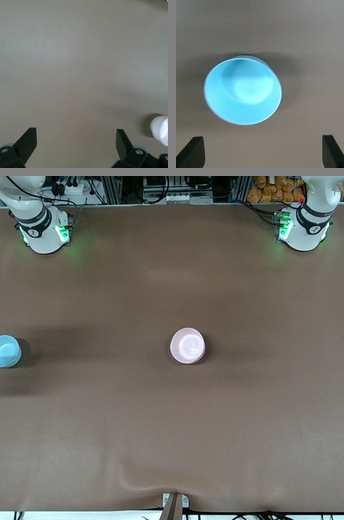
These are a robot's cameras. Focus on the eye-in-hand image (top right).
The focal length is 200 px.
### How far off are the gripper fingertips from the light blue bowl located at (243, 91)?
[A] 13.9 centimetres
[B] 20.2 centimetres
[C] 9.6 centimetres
B

